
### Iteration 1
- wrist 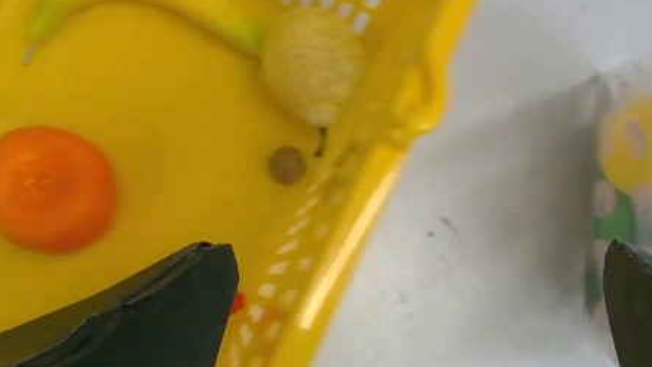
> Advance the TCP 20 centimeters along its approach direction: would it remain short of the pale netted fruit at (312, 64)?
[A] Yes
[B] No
A

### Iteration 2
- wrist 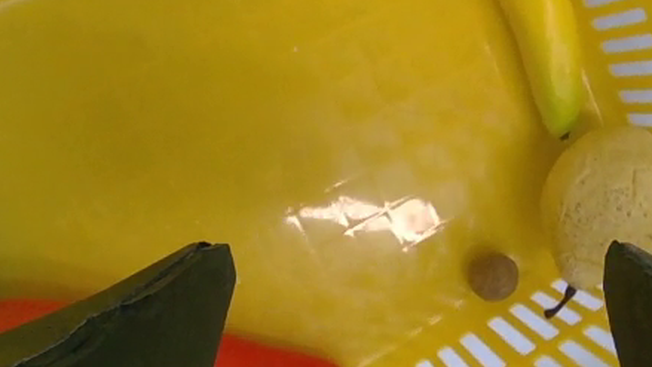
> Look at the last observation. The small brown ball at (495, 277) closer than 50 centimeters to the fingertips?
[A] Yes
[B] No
A
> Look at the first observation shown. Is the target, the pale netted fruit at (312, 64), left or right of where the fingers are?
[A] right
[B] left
B
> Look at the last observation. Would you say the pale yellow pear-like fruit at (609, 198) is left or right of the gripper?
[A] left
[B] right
B
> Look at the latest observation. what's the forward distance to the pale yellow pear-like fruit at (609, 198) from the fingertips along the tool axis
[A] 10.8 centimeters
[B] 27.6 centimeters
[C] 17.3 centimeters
A
